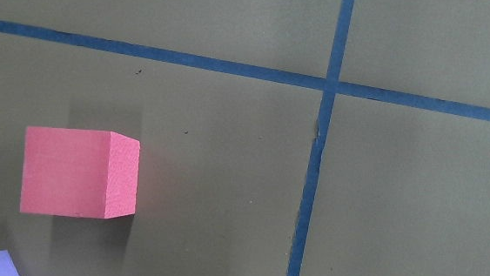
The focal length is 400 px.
Any idea how wide the red block at pixel (77,171) is? Roughly is fine. Tell me briefly.
About 8 cm.
Distance of the red block at pixel (77,171) from the lens? Roughly is fine. Answer in a sentence.
It's roughly 28 cm from the lens.
